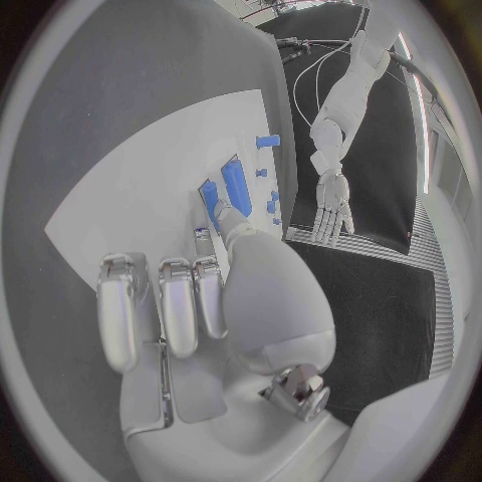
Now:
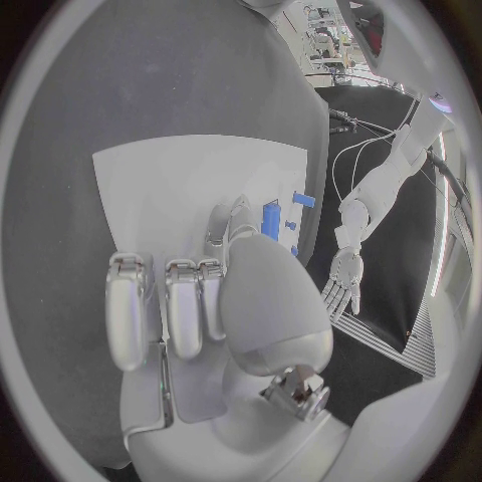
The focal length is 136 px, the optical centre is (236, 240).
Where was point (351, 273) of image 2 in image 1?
[338, 195]
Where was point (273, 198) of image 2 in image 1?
[231, 155]
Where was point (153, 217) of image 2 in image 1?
[114, 245]
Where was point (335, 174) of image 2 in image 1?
[298, 101]
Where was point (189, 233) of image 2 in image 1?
[154, 238]
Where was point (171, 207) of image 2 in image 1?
[127, 225]
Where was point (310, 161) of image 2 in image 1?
[267, 98]
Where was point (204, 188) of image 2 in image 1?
[152, 186]
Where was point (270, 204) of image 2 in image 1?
[229, 163]
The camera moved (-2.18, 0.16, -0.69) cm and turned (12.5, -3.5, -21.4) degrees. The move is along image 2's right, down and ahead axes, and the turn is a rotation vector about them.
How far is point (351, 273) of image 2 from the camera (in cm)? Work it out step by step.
Same point in image 1: (338, 195)
Lens distortion: too large to triangulate
Depth by eye ~ 27.4 cm
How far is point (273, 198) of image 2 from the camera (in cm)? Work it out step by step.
Same point in image 1: (231, 155)
Lens distortion: too large to triangulate
Depth by eye ~ 21.2 cm
